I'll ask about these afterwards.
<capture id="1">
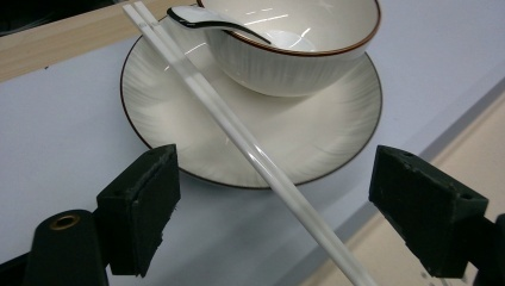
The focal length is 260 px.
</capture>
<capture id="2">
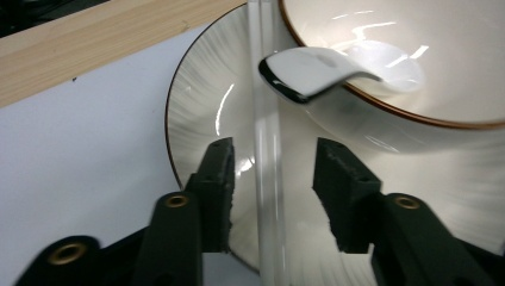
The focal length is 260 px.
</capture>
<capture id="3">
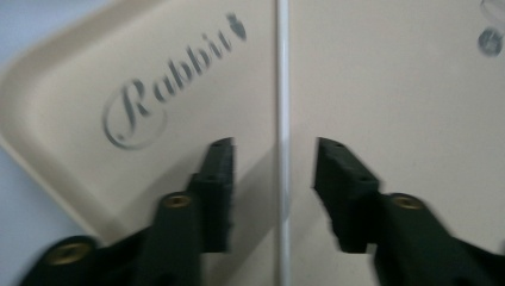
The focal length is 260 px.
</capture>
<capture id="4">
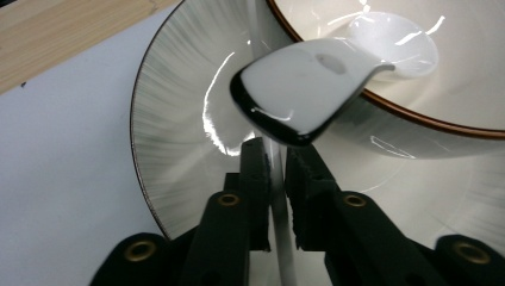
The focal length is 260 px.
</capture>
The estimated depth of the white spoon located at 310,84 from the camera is 4.4 cm.
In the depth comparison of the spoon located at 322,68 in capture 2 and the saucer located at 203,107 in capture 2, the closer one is the spoon.
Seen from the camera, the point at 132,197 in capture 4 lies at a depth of 12.5 cm.
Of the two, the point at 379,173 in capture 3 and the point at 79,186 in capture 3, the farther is the point at 379,173 in capture 3.
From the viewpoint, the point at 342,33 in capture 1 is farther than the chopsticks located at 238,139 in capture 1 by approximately 3.1 cm.
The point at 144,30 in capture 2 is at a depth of 22.3 cm.
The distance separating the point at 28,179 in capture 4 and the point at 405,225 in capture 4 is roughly 18.1 cm.
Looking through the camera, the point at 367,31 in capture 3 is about 17.6 cm away.
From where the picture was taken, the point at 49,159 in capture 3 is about 11.2 cm away.
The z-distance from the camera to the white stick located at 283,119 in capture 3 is 14.0 cm.
